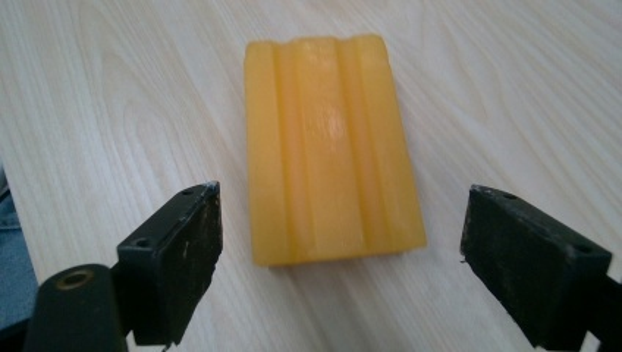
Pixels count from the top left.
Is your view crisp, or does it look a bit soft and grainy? It looks a bit soft and grainy.
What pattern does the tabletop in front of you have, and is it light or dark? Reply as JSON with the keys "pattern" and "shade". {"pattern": "wood grain", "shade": "light"}
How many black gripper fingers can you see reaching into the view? You can see two black gripper fingers.
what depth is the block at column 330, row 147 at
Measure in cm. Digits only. 14.1
